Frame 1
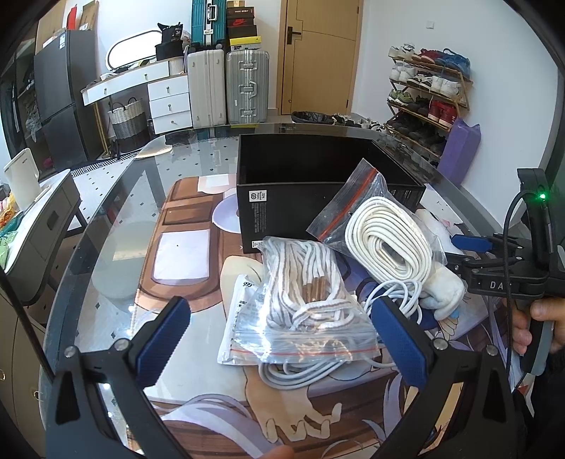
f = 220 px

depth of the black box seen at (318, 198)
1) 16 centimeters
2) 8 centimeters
1) 16 centimeters
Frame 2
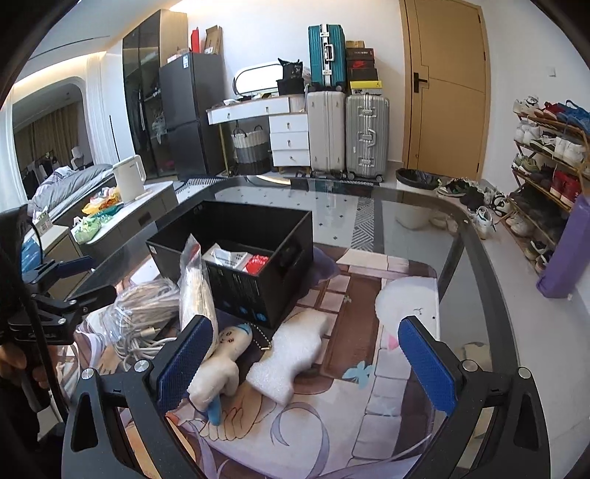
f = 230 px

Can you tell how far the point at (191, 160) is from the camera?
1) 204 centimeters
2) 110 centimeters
1) 204 centimeters
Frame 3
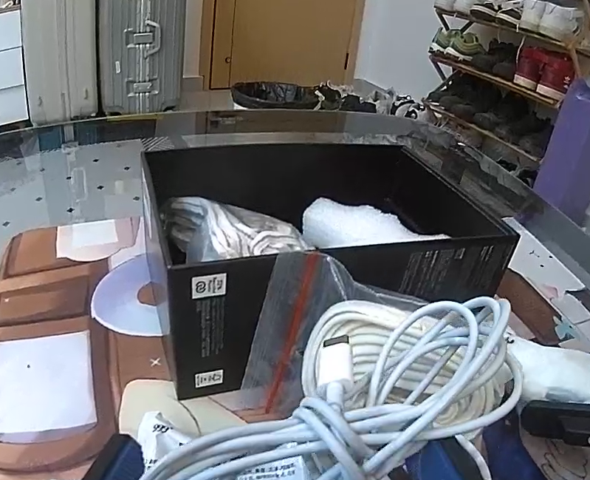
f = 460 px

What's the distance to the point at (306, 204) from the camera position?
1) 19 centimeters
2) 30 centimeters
2) 30 centimeters
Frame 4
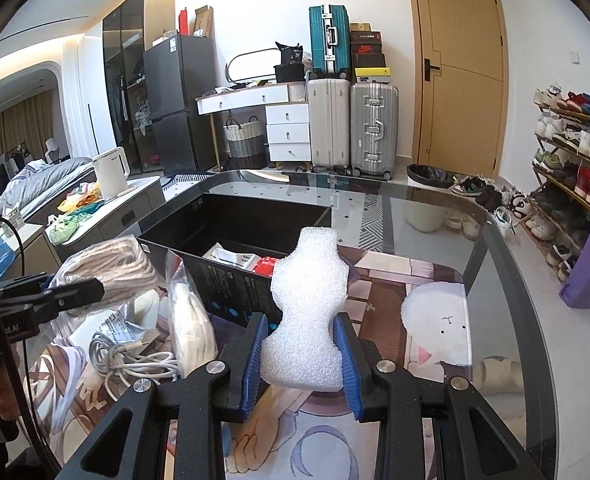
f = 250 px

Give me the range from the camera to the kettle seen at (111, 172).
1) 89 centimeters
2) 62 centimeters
1) 89 centimeters
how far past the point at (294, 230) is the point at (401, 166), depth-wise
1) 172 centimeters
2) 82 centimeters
1) 172 centimeters
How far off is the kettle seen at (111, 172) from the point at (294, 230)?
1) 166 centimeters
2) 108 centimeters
2) 108 centimeters
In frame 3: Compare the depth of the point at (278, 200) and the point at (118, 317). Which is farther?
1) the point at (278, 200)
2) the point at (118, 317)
1) the point at (278, 200)
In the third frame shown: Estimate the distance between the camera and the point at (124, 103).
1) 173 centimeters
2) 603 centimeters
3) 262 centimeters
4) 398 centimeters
1) 173 centimeters
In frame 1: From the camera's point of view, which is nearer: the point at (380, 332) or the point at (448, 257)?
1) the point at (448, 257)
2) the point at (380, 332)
2) the point at (380, 332)
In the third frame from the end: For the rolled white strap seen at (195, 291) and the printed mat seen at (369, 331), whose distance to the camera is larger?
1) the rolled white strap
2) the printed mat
2) the printed mat
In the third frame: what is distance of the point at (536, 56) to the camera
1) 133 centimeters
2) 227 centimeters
1) 133 centimeters
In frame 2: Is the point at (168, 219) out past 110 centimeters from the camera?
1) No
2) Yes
1) No
